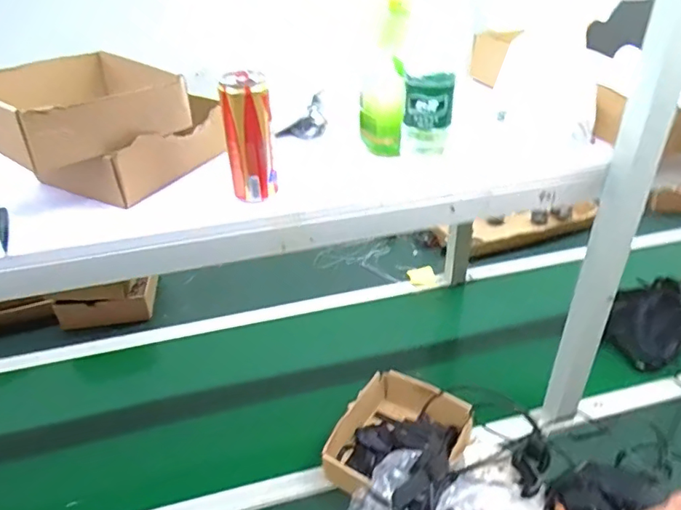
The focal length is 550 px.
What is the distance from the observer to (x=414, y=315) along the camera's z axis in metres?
1.381

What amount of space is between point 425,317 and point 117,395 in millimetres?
741

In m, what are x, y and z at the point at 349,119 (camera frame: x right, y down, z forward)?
(0.014, -0.212, 0.856)

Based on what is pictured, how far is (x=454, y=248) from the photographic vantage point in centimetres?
132.3

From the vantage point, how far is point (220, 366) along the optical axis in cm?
125.8

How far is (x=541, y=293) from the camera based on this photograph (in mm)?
1352

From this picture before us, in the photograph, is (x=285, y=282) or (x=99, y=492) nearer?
(x=99, y=492)

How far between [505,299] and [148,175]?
968 mm

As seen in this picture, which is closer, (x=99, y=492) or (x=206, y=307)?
(x=99, y=492)

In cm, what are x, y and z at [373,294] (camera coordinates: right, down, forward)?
(8.1, 9.7, 134.0)

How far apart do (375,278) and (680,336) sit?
0.689m

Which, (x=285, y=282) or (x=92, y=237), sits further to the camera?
(x=285, y=282)

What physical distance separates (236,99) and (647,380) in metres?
0.972

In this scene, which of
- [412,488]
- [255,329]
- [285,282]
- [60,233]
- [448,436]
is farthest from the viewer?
[285,282]

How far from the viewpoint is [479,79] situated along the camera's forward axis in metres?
1.062

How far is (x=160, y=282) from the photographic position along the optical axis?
1.342m

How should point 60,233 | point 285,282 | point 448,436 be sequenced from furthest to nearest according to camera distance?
point 285,282 → point 448,436 → point 60,233

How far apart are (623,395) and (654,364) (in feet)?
0.398

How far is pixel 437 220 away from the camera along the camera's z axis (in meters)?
0.714

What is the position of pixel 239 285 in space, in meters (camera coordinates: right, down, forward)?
(-0.258, 0.077, 1.400)

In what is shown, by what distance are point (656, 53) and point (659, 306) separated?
66.6 cm

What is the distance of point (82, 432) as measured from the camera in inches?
40.01

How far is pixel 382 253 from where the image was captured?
1481 millimetres
